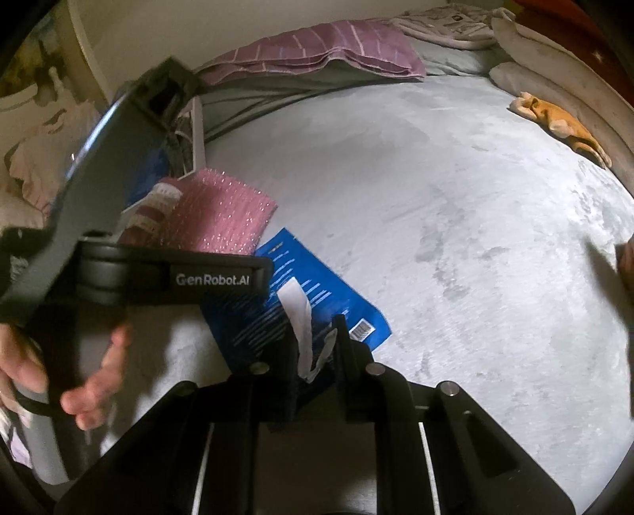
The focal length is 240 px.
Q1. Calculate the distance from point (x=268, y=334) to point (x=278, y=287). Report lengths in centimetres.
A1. ~3.4 centimetres

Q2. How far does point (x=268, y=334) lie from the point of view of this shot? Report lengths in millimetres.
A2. ~149 millimetres

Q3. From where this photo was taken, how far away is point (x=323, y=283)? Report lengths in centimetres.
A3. ~16.3 centimetres

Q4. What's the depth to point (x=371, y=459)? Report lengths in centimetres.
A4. ~9.6 centimetres

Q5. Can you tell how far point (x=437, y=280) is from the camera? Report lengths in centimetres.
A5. ~14.5 centimetres

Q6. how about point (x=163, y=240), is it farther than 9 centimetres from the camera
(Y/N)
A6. Y

